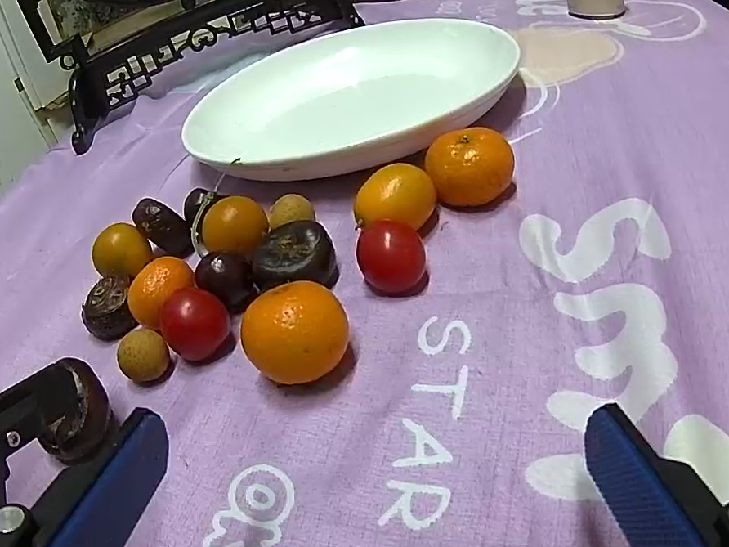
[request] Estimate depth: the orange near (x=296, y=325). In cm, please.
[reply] about 18 centimeters
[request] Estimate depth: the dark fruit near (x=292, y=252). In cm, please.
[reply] about 23 centimeters
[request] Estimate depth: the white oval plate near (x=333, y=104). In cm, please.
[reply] about 39 centimeters
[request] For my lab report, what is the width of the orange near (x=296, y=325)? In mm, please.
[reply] about 40 millimeters
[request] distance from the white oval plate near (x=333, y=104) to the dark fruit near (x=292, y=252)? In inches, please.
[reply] about 8 inches
